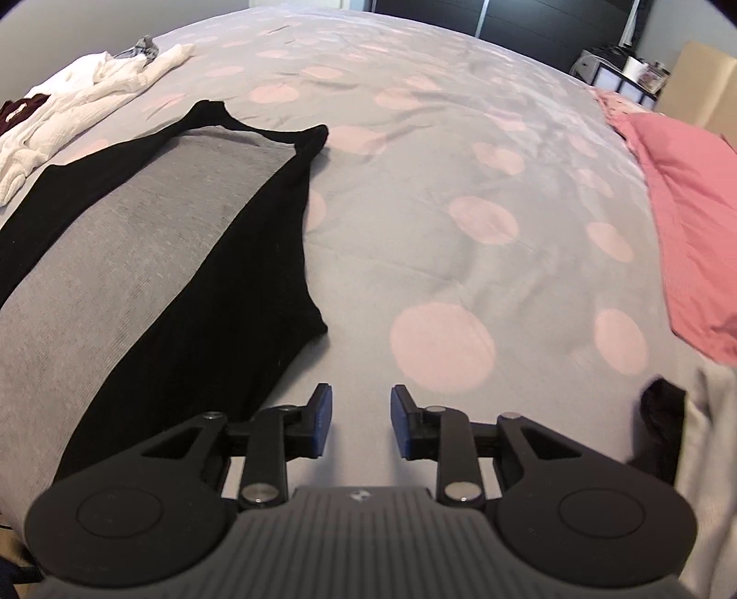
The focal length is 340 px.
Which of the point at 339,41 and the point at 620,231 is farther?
the point at 339,41

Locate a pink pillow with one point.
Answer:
(690, 217)

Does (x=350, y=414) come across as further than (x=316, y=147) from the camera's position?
No

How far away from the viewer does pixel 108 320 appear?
20.9 centimetres

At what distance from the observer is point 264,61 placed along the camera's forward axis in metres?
0.532

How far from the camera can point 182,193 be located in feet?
0.942

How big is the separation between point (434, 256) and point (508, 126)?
355 millimetres

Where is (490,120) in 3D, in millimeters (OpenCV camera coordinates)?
(200, -300, 466)

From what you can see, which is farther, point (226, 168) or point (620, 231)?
point (620, 231)

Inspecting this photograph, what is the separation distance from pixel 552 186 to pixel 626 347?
232mm

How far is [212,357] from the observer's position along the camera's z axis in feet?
0.666

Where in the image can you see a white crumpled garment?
[83,106]

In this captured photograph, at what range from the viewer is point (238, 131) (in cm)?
35.4

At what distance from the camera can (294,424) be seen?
0.307 ft

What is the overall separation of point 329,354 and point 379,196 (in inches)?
6.54

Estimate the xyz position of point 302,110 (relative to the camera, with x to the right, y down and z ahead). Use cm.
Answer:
(-8.2, -26.3, 40.2)

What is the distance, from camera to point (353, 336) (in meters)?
0.229

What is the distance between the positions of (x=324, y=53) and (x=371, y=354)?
67.8 centimetres

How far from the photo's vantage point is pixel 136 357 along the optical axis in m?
0.195
